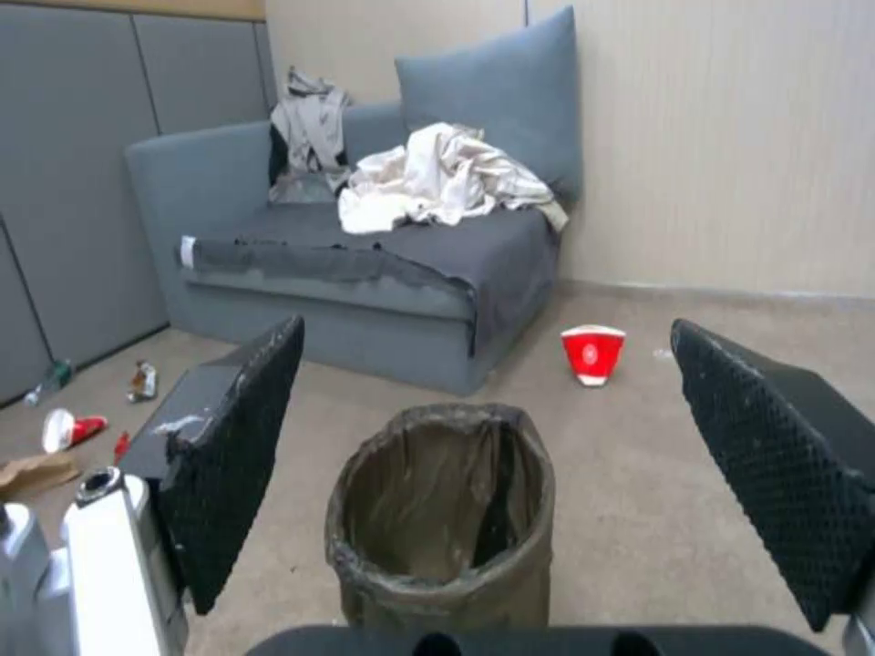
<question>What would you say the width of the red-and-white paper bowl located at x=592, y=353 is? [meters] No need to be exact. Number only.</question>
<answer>0.13</answer>
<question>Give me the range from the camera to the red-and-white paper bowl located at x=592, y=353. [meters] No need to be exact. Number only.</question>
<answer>1.12</answer>
